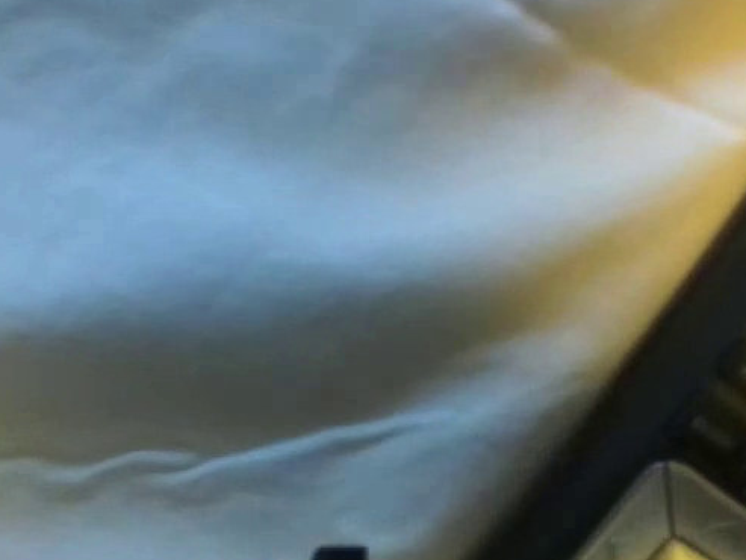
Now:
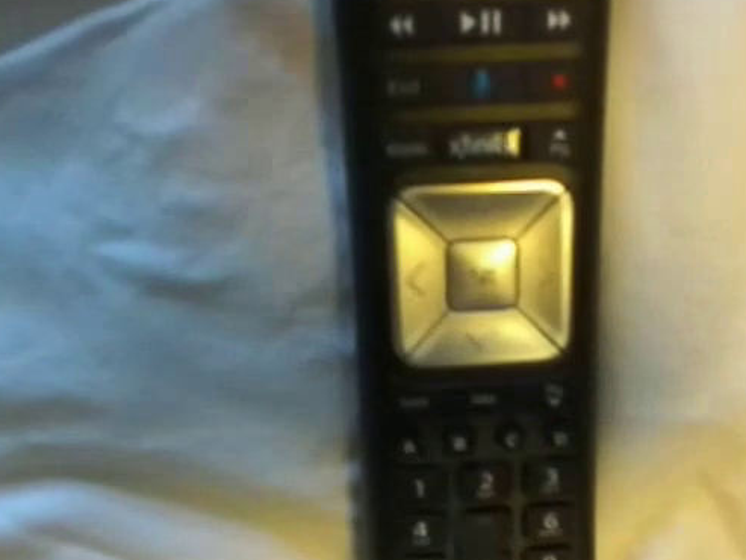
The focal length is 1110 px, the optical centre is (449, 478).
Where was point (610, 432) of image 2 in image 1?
out of view
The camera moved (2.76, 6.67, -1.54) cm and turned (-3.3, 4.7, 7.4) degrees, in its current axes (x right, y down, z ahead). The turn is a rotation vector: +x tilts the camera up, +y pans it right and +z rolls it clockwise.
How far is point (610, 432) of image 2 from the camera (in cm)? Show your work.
Same point in image 1: out of view, so can't triangulate
Depth by eye: about 23.5 cm
